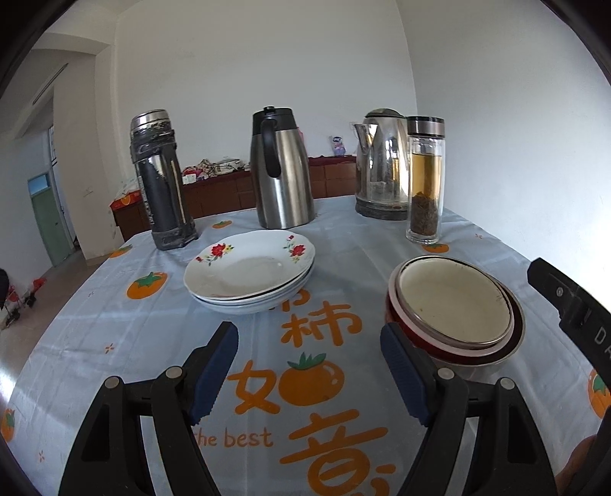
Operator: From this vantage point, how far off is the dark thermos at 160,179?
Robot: approx. 414 mm
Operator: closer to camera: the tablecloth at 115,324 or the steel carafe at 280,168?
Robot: the tablecloth
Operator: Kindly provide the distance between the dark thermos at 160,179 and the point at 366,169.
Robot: approx. 456 mm
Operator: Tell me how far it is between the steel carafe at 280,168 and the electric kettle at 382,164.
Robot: approx. 221 mm
